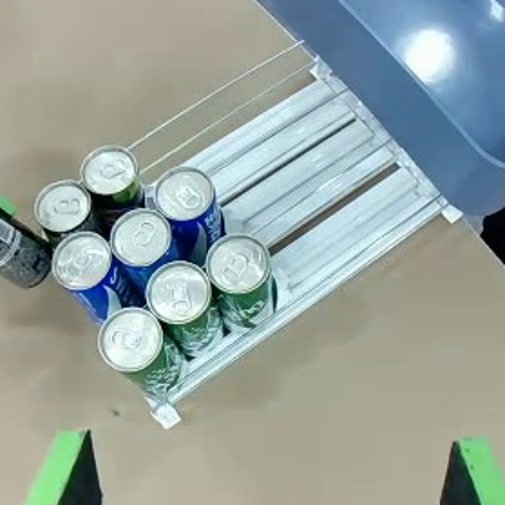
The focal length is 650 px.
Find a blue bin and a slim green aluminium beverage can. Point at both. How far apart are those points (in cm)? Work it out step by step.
Blue bin: at (460, 17), depth ~ 51.0 cm
Slim green aluminium beverage can: at (238, 266), depth ~ 51.7 cm
Difference in the image plane ~ 28.5 cm
Depth difference = 51.7 - 51.0 = 0.7 cm
Total distance = sqrt(difference in the image plane**2 + depth difference**2) = sqrt(28.5**2 + 0.7**2) = 28.5 cm
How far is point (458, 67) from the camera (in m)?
0.50
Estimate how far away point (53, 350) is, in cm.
64.7
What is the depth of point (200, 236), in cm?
55.6
